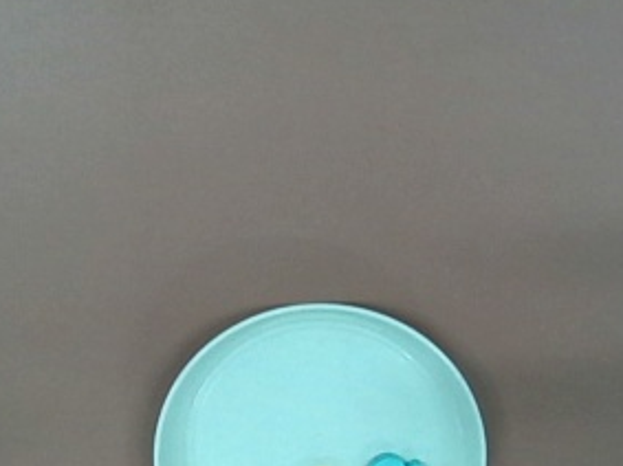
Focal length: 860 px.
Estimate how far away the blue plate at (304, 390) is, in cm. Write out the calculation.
Actual span ≈ 19.7 cm
Edges: (155, 456), (485, 456)
Span in pixels = 485 - 155 = 330 px
Distance from the camera = focal length × actual span / span in pixels = 860 × 19.7 / 330 = 51.3 cm
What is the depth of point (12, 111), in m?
0.487
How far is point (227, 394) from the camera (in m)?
0.521
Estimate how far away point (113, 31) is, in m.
0.476
